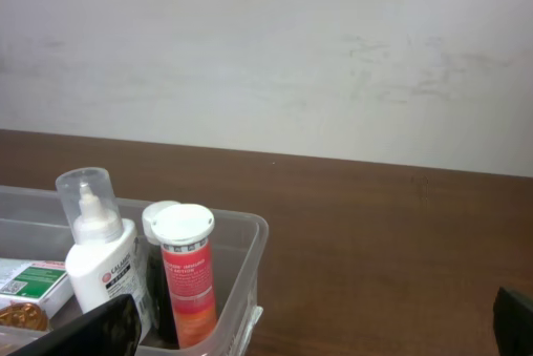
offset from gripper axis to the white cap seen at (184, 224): 6.7 cm to the left, 2.6 cm down
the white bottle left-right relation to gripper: left
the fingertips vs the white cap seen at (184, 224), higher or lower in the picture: lower
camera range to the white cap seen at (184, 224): 19.0 cm
